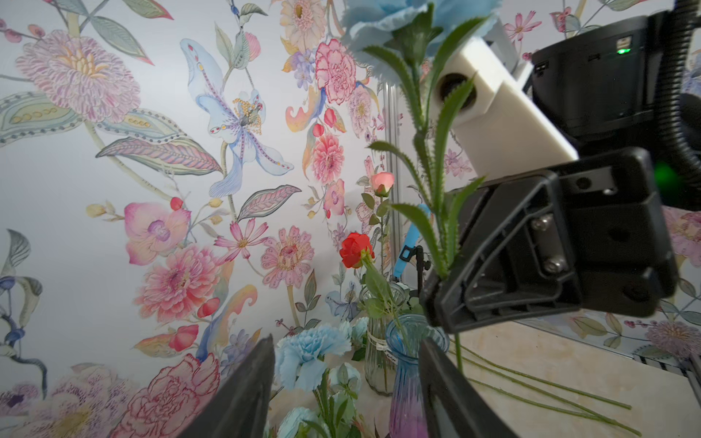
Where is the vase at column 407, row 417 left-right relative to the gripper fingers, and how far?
102 millimetres to the right.
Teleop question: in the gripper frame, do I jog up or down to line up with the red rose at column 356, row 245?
The gripper should go down.
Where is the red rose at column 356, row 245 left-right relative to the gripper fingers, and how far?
20 millimetres to the right.
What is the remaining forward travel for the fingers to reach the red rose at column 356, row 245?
366 millimetres forward.
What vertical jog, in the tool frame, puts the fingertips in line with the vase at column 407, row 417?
Just 384 millimetres down.
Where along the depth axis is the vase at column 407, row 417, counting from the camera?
Maybe 412 millimetres.
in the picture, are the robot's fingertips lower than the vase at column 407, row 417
No.
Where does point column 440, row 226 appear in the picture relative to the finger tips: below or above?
In the picture, point column 440, row 226 is above the finger tips.
